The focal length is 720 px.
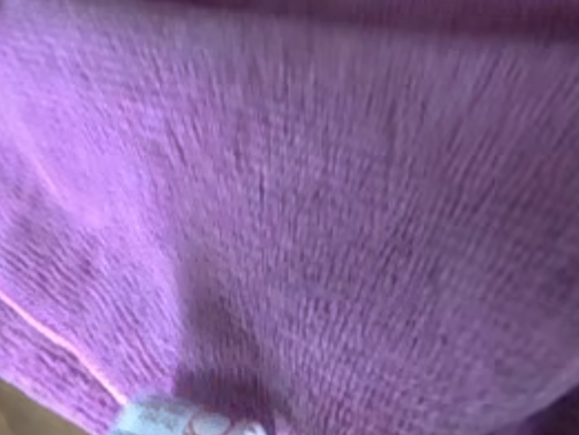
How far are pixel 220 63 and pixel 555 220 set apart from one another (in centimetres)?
6.1

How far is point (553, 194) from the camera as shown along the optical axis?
110 mm

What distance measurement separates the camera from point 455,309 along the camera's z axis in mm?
111

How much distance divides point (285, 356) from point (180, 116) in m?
0.048

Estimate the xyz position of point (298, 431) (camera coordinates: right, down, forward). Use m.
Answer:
(0.001, 0.034, 0.116)

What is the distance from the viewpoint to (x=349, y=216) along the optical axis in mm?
119

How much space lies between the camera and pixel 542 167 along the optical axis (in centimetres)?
11.1

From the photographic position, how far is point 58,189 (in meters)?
0.163

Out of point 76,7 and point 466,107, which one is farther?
point 76,7

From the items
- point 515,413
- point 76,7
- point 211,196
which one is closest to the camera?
point 515,413

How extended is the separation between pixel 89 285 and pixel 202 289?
36 millimetres

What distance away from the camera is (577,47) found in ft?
0.373

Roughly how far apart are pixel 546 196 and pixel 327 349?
0.125 feet

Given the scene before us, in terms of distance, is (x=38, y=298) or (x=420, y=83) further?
(x=38, y=298)

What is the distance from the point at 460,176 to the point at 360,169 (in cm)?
1.5

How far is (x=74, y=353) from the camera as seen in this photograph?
0.153 m

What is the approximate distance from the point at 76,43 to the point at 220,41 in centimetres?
3.6

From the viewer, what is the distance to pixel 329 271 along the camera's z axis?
11.9 centimetres

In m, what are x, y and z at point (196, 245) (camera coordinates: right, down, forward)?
(-0.017, 0.005, 0.132)

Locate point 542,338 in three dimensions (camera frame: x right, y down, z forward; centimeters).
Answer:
(3.4, 1.7, 10.7)

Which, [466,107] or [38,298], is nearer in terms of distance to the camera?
[466,107]

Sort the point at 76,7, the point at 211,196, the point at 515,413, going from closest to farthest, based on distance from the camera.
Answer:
the point at 515,413 → the point at 211,196 → the point at 76,7

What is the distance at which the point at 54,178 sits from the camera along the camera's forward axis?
0.162 meters
